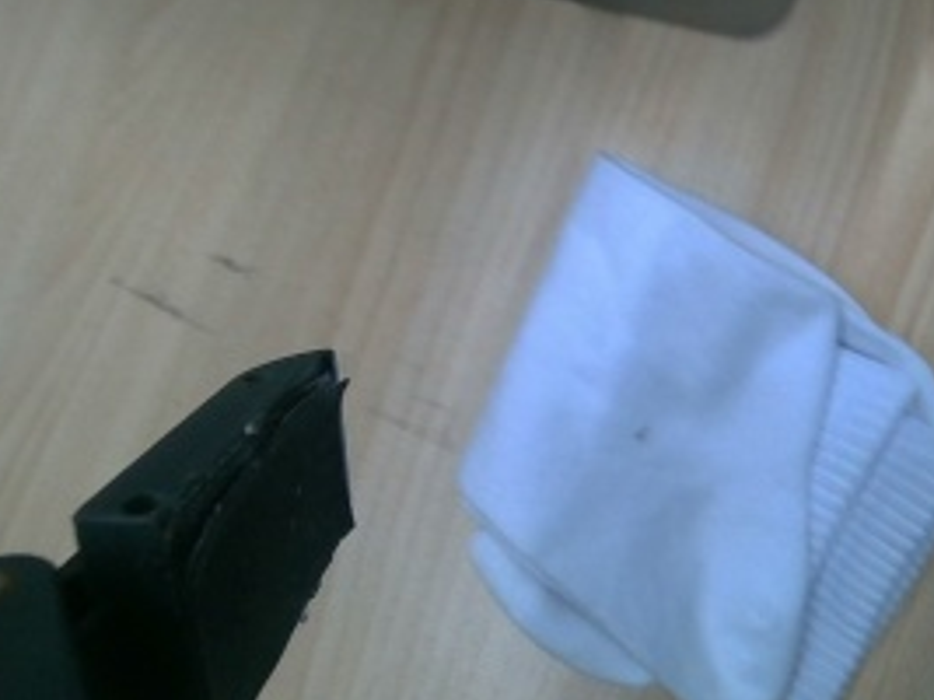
For the white cloth, the width is 10 cm.
Looking through the camera, the white cloth is about 17 cm away.
